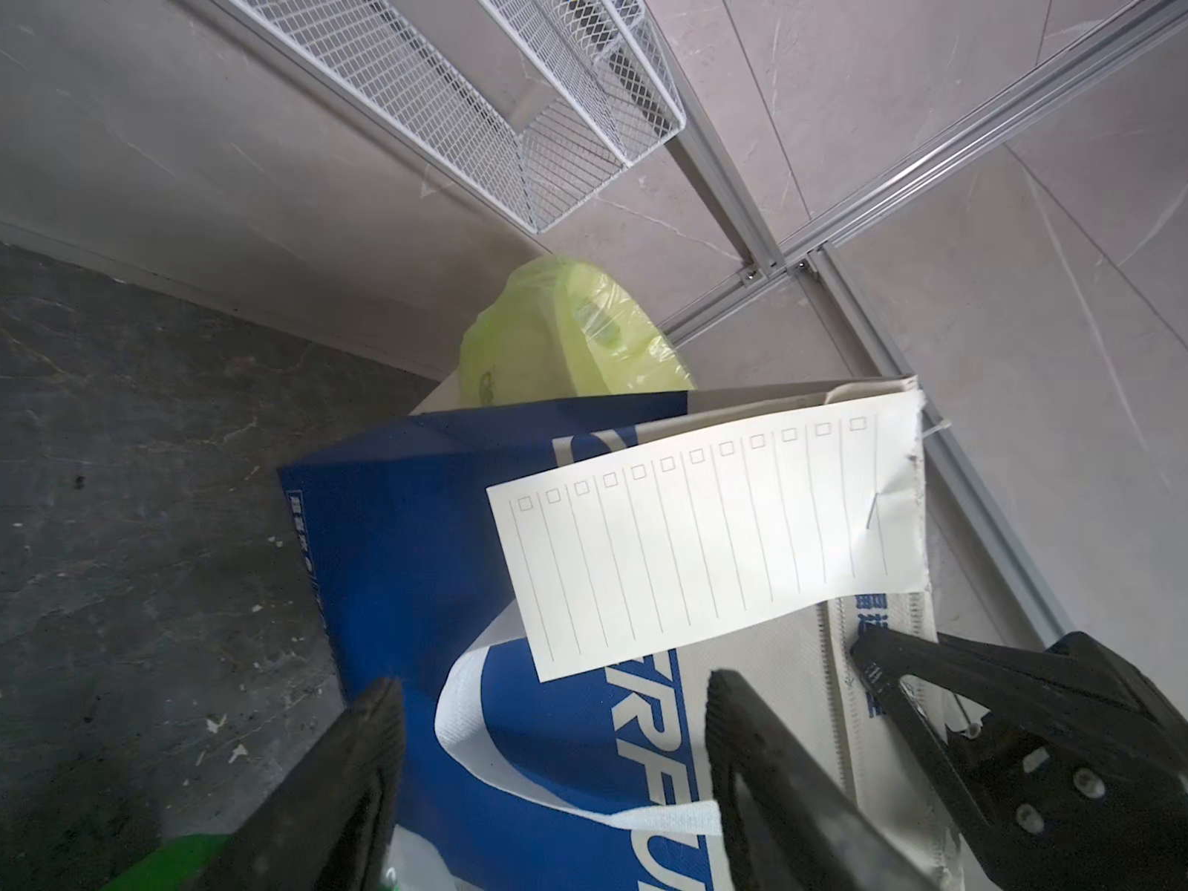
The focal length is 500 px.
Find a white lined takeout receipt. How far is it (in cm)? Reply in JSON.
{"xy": [667, 543], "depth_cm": 16.5}
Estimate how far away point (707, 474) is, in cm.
16.2
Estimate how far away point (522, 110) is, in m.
0.423
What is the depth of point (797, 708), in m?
0.184
